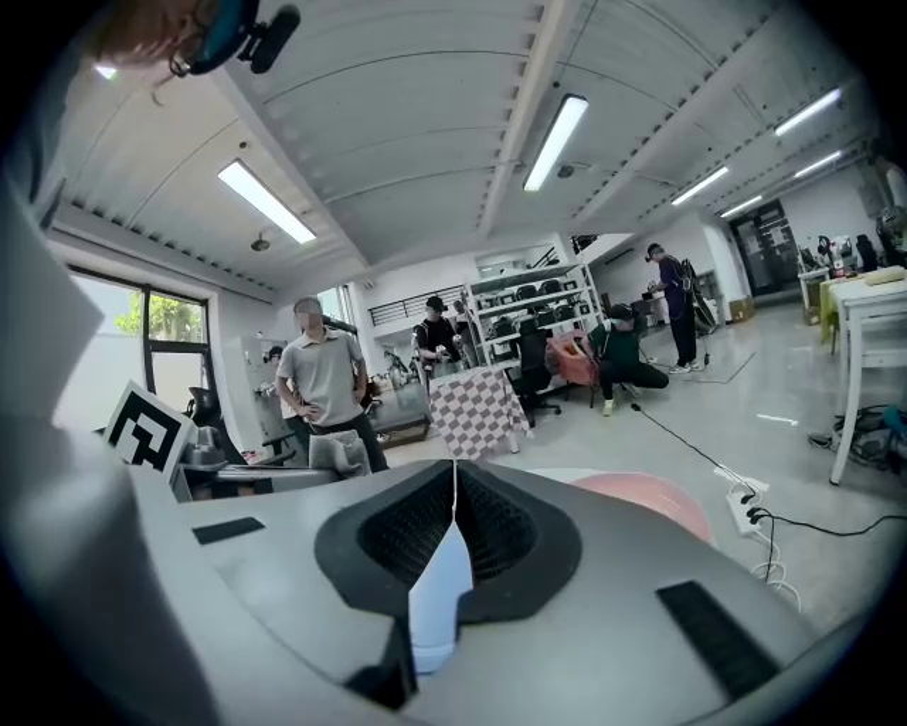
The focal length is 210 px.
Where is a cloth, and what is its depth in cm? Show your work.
Position in the image: (476, 407)
Endpoints: (438, 427), (515, 394)
Size in pixels = sqrt((515 - 438)^2 + (427 - 394)^2) = 84 px
Real size ≈ 65.5 cm
Distance = focal length * real size / size in pixels = 210 * 65.5 / 84 = 163.8 cm
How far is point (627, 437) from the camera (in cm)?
132.2
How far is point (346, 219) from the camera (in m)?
2.136
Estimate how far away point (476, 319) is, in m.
2.687
